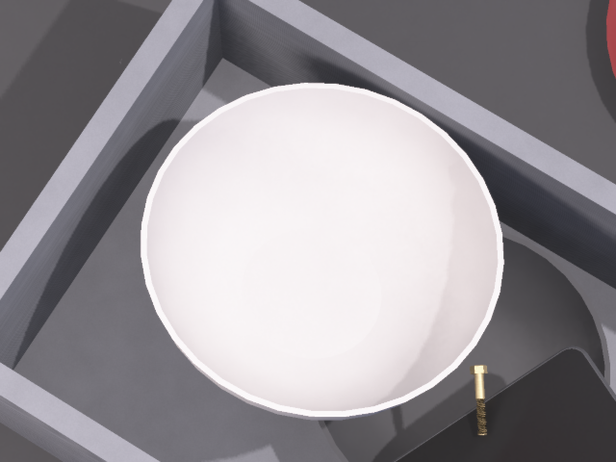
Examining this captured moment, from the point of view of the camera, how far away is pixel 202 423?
1.248 meters

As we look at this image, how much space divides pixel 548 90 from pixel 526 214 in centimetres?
9.8

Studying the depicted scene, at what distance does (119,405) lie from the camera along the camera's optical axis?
4.103 feet

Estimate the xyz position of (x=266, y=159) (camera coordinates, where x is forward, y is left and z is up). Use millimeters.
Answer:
(1215, 23, 39)

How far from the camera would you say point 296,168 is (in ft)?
4.008

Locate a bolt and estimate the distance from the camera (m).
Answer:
[479, 395], 1.172 m

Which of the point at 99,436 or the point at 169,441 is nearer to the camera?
the point at 99,436

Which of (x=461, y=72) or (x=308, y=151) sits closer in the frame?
(x=308, y=151)

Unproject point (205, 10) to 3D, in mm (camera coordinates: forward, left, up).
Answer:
(1208, 55, 118)

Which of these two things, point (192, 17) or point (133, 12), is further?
point (133, 12)

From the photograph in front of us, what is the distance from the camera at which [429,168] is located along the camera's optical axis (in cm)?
120.3

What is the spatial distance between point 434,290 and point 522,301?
0.072m

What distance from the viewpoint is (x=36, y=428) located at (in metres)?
1.176

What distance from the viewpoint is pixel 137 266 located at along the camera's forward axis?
50.10 inches

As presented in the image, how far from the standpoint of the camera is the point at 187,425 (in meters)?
1.248

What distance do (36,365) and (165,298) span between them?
0.431ft

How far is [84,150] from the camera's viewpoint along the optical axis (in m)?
1.168

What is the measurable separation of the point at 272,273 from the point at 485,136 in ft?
0.456
